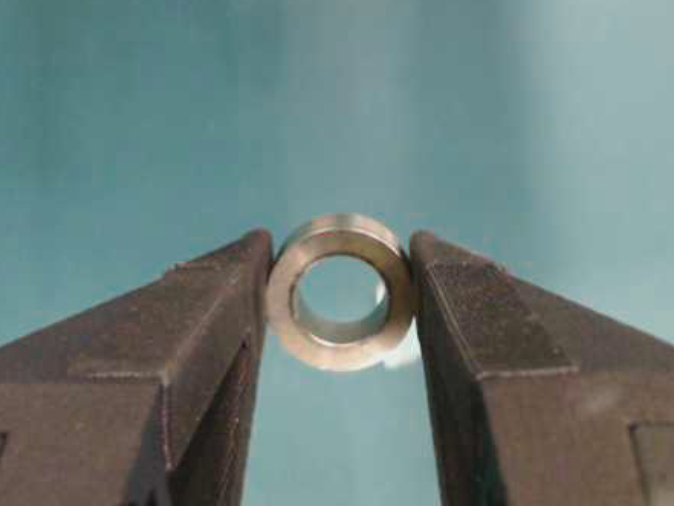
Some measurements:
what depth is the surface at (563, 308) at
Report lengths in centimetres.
10.7 cm
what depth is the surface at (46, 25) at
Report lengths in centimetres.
21.3 cm
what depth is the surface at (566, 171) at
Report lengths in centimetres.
20.8 cm
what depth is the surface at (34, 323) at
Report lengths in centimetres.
21.1 cm
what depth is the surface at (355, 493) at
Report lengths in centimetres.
20.7 cm
